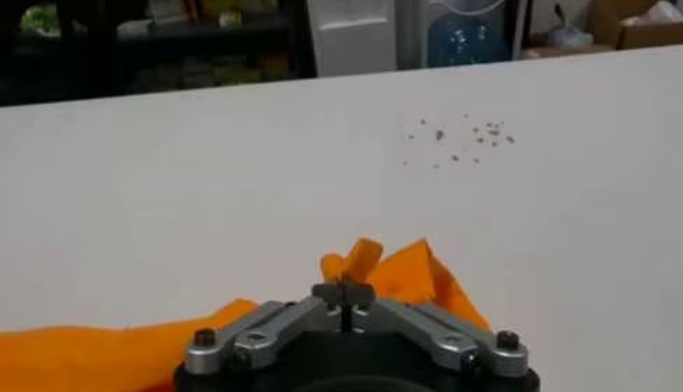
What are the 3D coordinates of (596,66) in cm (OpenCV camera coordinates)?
(30.1, -15.3, 54.9)

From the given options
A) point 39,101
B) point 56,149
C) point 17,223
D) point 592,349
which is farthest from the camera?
point 39,101

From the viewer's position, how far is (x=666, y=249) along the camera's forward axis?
349 mm

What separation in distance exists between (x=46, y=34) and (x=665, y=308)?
2057mm

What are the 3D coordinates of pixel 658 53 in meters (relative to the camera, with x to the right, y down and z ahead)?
(0.376, -0.169, 0.554)

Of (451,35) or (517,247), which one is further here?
(451,35)

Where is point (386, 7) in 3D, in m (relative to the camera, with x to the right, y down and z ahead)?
(0.155, -0.647, 1.560)

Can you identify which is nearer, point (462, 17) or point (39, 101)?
point (39, 101)

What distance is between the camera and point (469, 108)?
514 millimetres

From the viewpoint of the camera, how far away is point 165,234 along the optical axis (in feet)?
1.37

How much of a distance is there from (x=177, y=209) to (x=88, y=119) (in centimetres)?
26.2

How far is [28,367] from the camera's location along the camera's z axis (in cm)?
31.8

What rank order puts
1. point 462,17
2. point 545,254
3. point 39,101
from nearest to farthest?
point 545,254 < point 39,101 < point 462,17

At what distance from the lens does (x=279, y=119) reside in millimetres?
542

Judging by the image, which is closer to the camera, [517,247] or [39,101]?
[517,247]

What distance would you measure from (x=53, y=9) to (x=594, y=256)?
199.9 centimetres

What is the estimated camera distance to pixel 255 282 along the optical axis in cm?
36.6

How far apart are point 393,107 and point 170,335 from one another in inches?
13.55

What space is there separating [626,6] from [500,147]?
69.97 inches

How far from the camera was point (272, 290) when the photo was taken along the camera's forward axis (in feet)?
1.17

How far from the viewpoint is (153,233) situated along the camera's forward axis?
0.42 meters

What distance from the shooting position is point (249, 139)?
1.698 feet

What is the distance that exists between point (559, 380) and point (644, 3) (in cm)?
201.3
